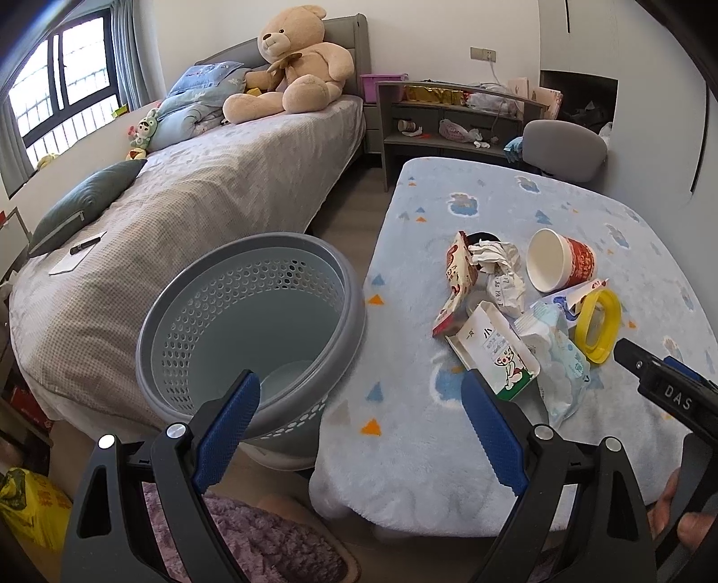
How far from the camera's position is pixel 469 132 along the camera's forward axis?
1070 millimetres

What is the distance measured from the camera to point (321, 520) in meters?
0.436

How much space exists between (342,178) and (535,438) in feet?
5.576

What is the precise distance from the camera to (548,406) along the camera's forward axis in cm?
17.4

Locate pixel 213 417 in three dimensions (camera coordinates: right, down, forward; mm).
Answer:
(-49, 37, 77)

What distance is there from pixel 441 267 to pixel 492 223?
14.7 cm

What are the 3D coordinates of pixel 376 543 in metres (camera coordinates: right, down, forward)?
(0.033, 0.484, 0.407)

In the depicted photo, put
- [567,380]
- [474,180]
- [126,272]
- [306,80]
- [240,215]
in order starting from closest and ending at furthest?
[567,380] < [126,272] < [474,180] < [240,215] < [306,80]

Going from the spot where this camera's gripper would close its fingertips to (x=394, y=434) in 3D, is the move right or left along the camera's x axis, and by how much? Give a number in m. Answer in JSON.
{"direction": "right", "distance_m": 0.026}

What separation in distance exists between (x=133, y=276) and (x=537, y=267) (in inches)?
24.39

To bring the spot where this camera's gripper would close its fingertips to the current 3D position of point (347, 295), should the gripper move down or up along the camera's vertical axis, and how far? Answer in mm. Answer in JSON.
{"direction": "up", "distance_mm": 45}

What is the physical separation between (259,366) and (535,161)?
1.090 meters

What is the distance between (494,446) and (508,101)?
69.63 inches

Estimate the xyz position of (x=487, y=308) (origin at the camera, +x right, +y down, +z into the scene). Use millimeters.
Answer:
(108, 2, 218)

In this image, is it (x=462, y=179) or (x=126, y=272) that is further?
(x=462, y=179)

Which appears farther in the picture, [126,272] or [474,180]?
[474,180]

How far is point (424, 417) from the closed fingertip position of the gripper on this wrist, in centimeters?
10.1

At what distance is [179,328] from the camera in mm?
314

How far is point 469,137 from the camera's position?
3.570ft

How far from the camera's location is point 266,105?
1044 millimetres

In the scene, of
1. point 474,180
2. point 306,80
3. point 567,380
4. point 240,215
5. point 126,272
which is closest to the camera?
point 567,380

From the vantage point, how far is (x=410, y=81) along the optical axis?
3.266 ft

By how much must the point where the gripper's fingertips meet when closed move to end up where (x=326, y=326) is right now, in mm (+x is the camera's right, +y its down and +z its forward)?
(-48, -6, 264)

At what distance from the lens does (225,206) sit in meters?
0.566

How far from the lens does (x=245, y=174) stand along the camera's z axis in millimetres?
611

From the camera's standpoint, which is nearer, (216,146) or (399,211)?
(399,211)

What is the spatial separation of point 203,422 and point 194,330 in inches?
12.86
